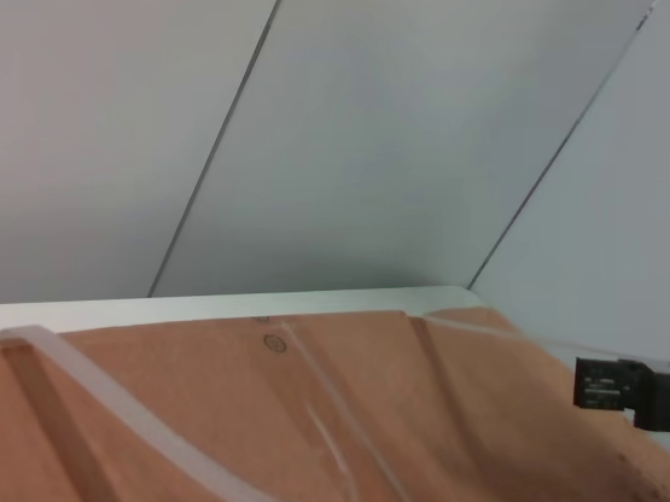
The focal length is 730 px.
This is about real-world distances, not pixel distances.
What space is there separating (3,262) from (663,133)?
642mm

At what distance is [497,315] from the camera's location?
867 mm

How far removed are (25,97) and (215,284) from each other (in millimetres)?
262

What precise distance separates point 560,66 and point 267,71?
1.062 ft

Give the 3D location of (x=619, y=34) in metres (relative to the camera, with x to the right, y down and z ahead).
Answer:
(0.296, -0.225, 0.774)

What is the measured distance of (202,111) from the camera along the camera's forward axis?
0.624 metres

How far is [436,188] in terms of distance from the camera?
2.607 ft

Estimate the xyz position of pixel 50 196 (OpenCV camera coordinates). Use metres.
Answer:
(-0.232, -0.045, 0.606)

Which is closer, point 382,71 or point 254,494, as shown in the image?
point 254,494

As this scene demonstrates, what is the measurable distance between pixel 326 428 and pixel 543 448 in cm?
22.4

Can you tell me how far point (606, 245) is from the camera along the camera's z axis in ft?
2.628

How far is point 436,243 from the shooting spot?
0.845 metres

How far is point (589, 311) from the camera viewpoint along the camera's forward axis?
2.671 feet

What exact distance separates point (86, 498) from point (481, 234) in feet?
1.924

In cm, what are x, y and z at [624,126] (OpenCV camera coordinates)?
(30.7, -13.2, 78.7)

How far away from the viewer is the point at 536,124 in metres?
0.802

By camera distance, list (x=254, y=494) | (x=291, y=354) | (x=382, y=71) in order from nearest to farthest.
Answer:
(x=254, y=494) < (x=291, y=354) < (x=382, y=71)

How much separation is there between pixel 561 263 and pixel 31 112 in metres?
0.569

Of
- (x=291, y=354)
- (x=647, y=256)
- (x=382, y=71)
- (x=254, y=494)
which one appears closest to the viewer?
(x=254, y=494)

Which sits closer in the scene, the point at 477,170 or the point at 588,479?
the point at 588,479

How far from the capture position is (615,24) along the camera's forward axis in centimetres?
76.5

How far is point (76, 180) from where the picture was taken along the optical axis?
23.97 inches

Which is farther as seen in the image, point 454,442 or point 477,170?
point 477,170
